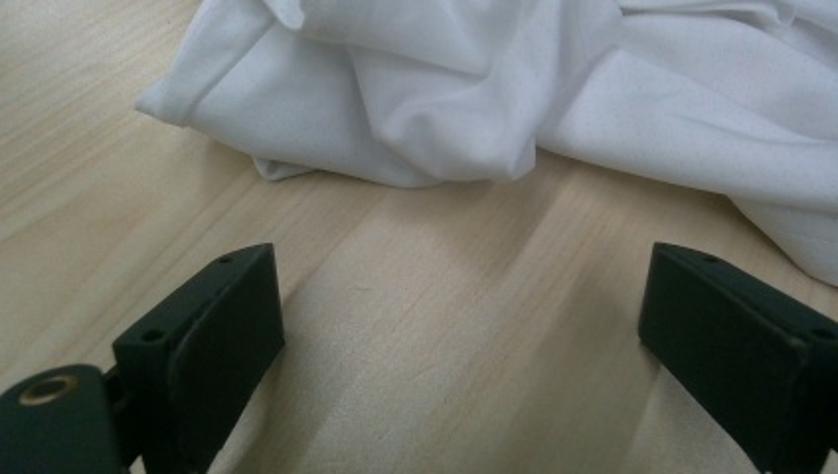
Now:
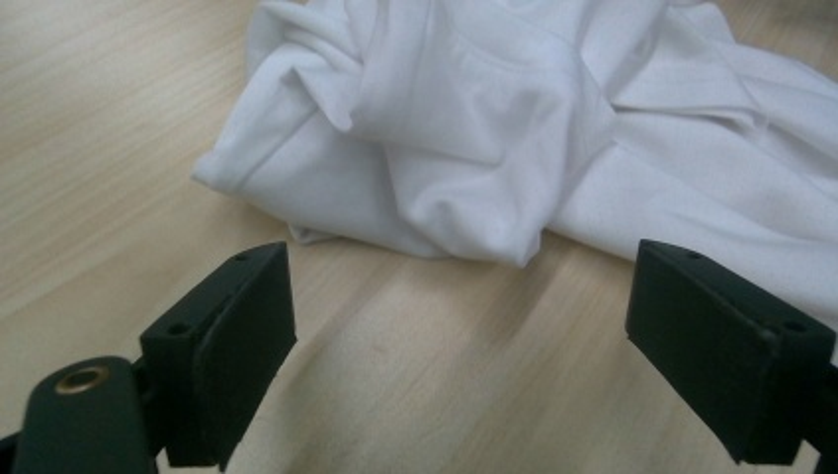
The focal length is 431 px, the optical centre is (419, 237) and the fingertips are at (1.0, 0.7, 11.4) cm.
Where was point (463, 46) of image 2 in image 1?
out of view
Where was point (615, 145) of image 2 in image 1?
[619, 48]
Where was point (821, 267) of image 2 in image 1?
out of view
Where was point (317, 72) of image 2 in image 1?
out of view
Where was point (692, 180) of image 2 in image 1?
[707, 86]
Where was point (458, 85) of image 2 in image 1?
out of view
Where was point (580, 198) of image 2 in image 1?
[579, 110]
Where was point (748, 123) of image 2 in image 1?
[771, 16]
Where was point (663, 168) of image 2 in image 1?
[673, 70]
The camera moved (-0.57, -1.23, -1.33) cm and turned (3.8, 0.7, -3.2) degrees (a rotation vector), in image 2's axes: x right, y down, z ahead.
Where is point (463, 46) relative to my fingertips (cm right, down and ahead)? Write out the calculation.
In image 1: out of view, so can't triangulate
Estimated depth: about 12.0 cm
Right of the camera = (x - centre x) * depth / focal length = (463 - 419) * 12.0 / 431 = 1.2 cm
Down from the camera = (y - centre y) * depth / focal length = (46 - 237) * 12.0 / 431 = -5.3 cm
From the fingertips = (right, down, depth) - fingertips = (1.2, -5.3, 12.0) - (1.0, 0.7, 11.4) = (0.2, -6.0, 0.6) cm
Would the fingertips close on that exact spot? no
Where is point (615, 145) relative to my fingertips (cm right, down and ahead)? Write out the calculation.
In image 1: (619, 48)
Lens distortion: small
With the camera's turn undone = (619, 48) rotated by (-3.8, -0.7, 3.2) degrees = (617, 93)
Disparity in y = 93 - 145 = -52 px
Pixels from centre = 93 - 237 = -144 px
Depth = (focal length * move down - pixels from centre * move ahead) / disparity = (431 * (-1.23) - (-144) * (-1.33)) / (-52) = (-530.13 - 191.52) / (-52) = -721.65 / (-52) = 13.9 cm
Right of the camera = (x - centre x) * depth / focal length = (615 - 419) * 13.9 / 431 = 6.3 cm
Down from the camera = (y - centre y) * depth / focal length = (145 - 237) * 13.9 / 431 = -3.0 cm
From the fingertips = (right, down, depth) - fingertips = (6.3, -3.0, 13.9) - (1.0, 0.7, 11.4) = (5.3, -3.7, 2.5) cm
Would the fingertips close on that exact spot? no
